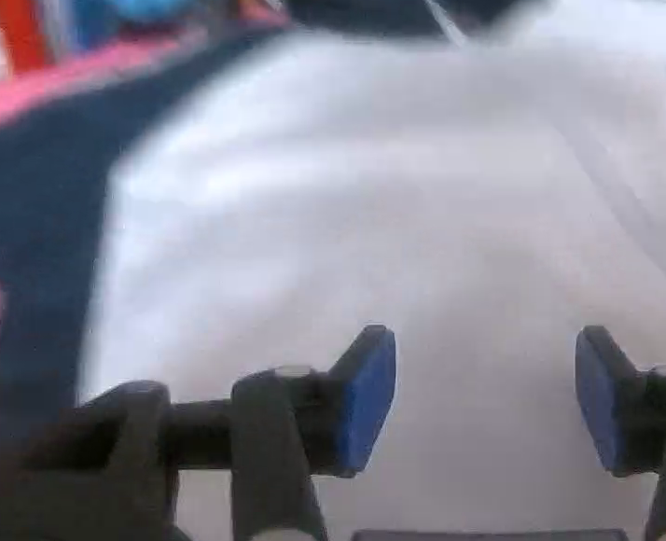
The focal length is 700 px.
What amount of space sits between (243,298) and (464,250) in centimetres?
7.4

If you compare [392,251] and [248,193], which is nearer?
[392,251]

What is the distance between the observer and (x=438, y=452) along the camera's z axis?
168mm

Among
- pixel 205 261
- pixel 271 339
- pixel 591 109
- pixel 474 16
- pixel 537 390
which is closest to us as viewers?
pixel 537 390

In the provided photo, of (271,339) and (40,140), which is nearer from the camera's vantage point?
(271,339)

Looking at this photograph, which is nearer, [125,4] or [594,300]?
[594,300]

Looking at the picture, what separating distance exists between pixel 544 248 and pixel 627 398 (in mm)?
134

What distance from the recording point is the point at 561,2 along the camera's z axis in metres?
0.404

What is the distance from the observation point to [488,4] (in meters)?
0.428

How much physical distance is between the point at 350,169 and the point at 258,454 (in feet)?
0.664

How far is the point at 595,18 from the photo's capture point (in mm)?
383

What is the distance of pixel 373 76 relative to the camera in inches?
14.24

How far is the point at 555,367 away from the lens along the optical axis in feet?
0.598

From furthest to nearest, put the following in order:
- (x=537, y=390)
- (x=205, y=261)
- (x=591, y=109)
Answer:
(x=591, y=109)
(x=205, y=261)
(x=537, y=390)

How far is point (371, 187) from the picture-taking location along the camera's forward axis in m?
0.263

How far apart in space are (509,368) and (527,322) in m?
0.019

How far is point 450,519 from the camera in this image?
152 millimetres

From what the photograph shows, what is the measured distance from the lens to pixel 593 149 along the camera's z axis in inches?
10.40

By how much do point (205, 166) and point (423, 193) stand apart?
0.103 meters

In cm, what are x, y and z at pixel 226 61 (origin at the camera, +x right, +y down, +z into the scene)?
(-6.6, -12.0, 39.6)

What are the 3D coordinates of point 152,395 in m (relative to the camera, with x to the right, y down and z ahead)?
(-0.027, 0.018, 0.099)

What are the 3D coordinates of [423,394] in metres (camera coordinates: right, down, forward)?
(0.023, 0.033, 0.183)

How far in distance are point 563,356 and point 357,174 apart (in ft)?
0.395
